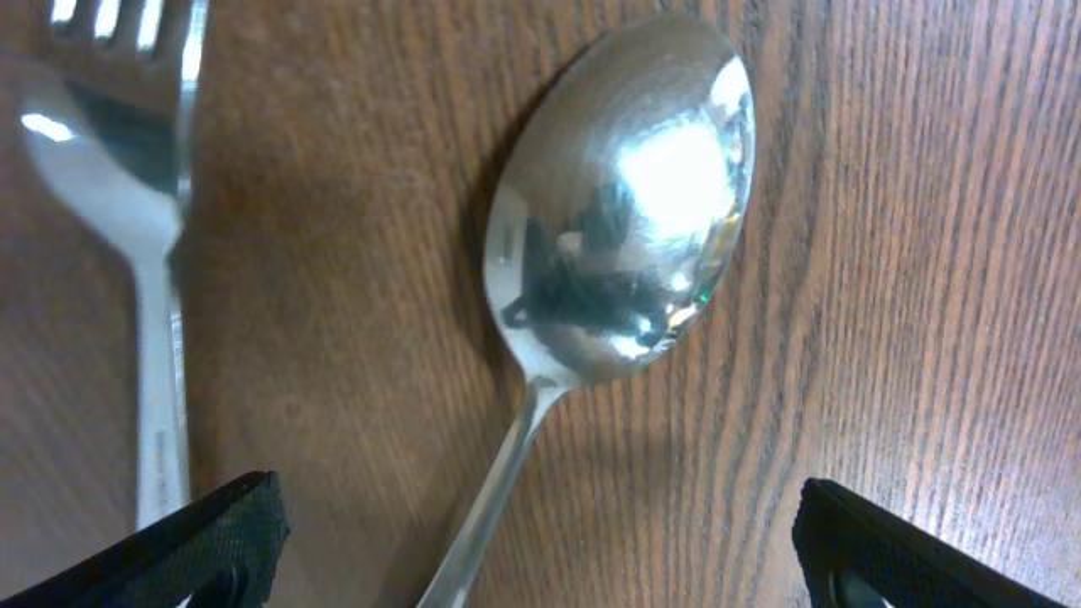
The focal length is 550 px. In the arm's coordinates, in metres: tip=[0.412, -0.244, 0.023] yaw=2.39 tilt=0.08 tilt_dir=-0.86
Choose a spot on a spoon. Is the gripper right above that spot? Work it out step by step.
Spoon: at (625, 184)
Spot straight below the gripper: (545, 412)
Offset right in the image ≈ 0.013 m
Offset up in the image ≈ 0.052 m
Image right, in the arm's axes = (cos(yaw), sin(yaw)) = (cos(2.39), sin(2.39)) = (-0.731, 0.683)
Image up, in the arm's axes = (-sin(yaw), cos(yaw)) = (-0.683, -0.731)
Move = offset right × image right + offset up × image up = 0.013 × (-0.731, 0.683) + 0.052 × (-0.683, -0.731) = (-0.045, -0.029) m
Target = tip + move = (0.412, -0.244) + (-0.045, -0.029) = (0.367, -0.273) m
Length of the move = √((-0.045)² + (-0.029)²) = 0.054 m
Lined up (within 0.02 m)? 0.054 ≥ 0.02, so no
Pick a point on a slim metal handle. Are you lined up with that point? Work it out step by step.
Slim metal handle: at (162, 490)
Spot straight below the gripper: (545, 412)
Offset right in the image ≈ -0.099 m
Offset up in the image ≈ -0.032 m
Image right, in the arm's axes = (cos(yaw), sin(yaw)) = (cos(2.39), sin(2.39)) = (-0.731, 0.683)
Image up, in the arm's axes = (-sin(yaw), cos(yaw)) = (-0.683, -0.731)
Move = offset right × image right + offset up × image up = -0.099 × (-0.731, 0.683) + (-0.032) × (-0.683, -0.731) = (0.094, -0.044) m
Target = tip + move = (0.412, -0.244) + (0.094, -0.044) = (0.506, -0.288) m
Length of the move = √(0.094² + (-0.044)²) = 0.104 m
Lined up (within 0.02 m)? 0.104 ≥ 0.02, so no
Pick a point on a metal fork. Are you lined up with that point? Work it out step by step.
Metal fork: at (107, 108)
Spot straight below the gripper: (545, 412)
Offset right in the image ≈ -0.083 m
Offset up in the image ≈ 0.062 m
Image right, in the arm's axes = (cos(yaw), sin(yaw)) = (cos(2.39), sin(2.39)) = (-0.731, 0.683)
Image up, in the arm's axes = (-sin(yaw), cos(yaw)) = (-0.683, -0.731)
Move = offset right × image right + offset up × image up = -0.083 × (-0.731, 0.683) + 0.062 × (-0.683, -0.731) = (0.018, -0.102) m
Target = tip + move = (0.412, -0.244) + (0.018, -0.102) = (0.430, -0.346) m
Length of the move = √(0.018² + (-0.102)²) = 0.104 m
Lined up (within 0.02 m)? 0.104 ≥ 0.02, so no
